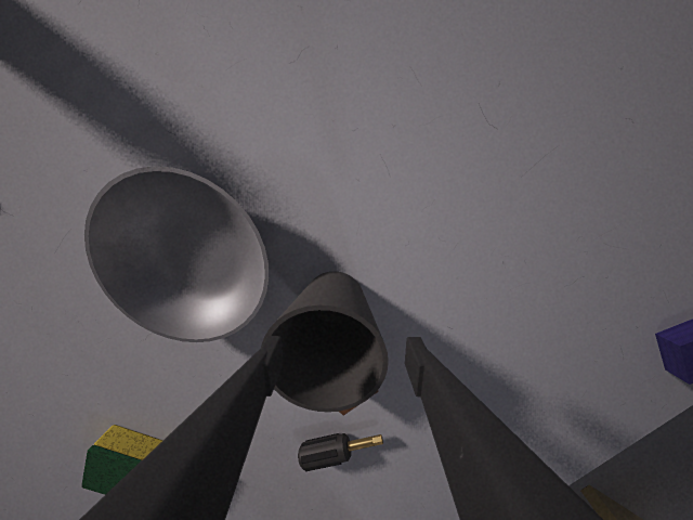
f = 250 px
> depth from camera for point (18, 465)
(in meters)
0.305
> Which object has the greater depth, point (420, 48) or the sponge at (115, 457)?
sponge at (115, 457)
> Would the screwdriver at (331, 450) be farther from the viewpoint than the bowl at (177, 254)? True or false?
True
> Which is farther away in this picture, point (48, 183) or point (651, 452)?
point (651, 452)
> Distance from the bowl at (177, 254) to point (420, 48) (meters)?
0.244
